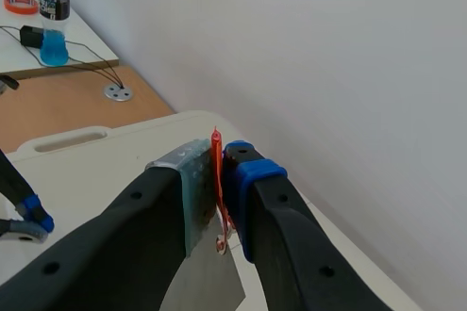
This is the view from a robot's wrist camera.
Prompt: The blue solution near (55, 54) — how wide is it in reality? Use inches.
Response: Roughly 2.5 inches

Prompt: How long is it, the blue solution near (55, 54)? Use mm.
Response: Roughly 96 millimeters

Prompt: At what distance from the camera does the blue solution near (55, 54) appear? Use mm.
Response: Roughly 994 millimeters

